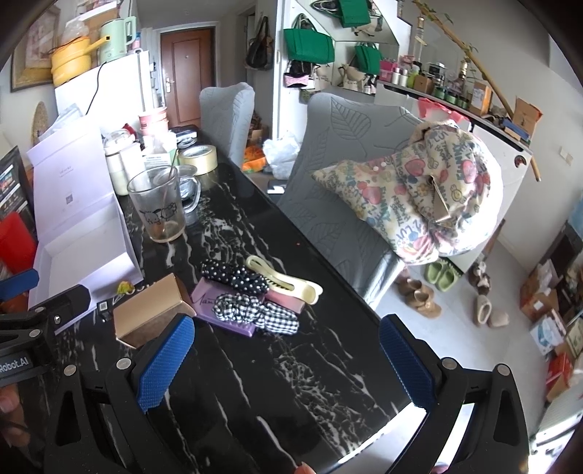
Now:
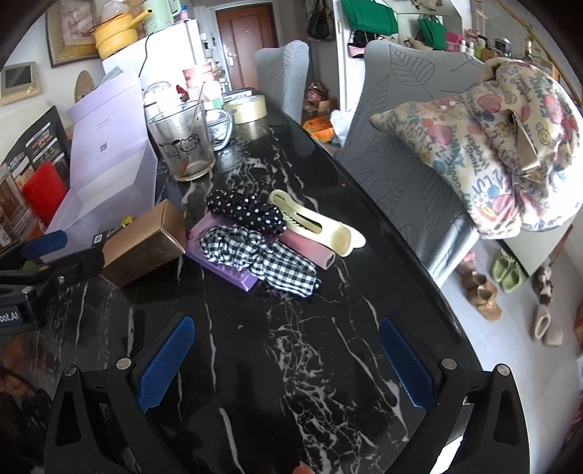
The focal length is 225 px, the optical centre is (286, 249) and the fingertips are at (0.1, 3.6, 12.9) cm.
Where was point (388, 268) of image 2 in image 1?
[341, 306]
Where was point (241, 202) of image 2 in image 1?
[234, 273]
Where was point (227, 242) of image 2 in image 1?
[238, 307]
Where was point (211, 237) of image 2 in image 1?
[224, 305]
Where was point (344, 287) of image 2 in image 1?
[314, 323]
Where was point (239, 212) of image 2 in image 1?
[235, 281]
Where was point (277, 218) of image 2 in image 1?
[264, 284]
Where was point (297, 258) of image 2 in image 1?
[284, 311]
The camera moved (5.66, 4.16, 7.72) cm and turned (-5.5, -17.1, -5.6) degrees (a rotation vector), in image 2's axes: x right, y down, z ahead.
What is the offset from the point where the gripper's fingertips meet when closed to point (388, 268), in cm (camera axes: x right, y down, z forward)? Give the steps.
Same point in image 1: (341, 306)
Lens distortion: small
Corrected for the turn = (341, 306) rotated by (5.5, 17.1, 5.6) degrees = (412, 298)
Disparity in y = 298 - 268 = 30 px
Pixels from centre = 298 - 249 = 49 px
Depth = (focal length × move down - pixels from centre × move ahead) / disparity = (225 × 4.16 - 49 × 7.72) / 30 = (936 - 378.28) / 30 = 557.72 / 30 = 18.6 cm
Right of the camera ≈ 9.2 cm
Down from the camera ≈ 1.8 cm
Offset = (right, down, depth) - fingertips = (9.2, 1.8, 18.6) - (0.1, 3.6, 12.9) = (9.1, -1.8, 5.7) cm
Is that point where the fingertips would close? no
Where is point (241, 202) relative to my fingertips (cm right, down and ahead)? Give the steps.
Same point in image 1: (234, 273)
Lens distortion: small
Corrected for the turn = (234, 273) rotated by (5.5, 17.1, 5.6) degrees = (301, 249)
Disparity in x = 301 - 241 = 60 px
Pixels from centre = 301 - 286 = 15 px
Depth = (focal length × move right - pixels from centre × move ahead) / disparity = (225 × 5.66 - 15 × 7.72) / 60 = (1273.5 - 115.8) / 60 = 1157.7 / 60 = 19.3 cm
Right of the camera ≈ -4.0 cm
Down from the camera ≈ -4.1 cm
Offset = (right, down, depth) - fingertips = (-4.0, -4.1, 19.3) - (0.1, 3.6, 12.9) = (-4.1, -7.7, 6.4) cm
Is that point where the fingertips would close? no
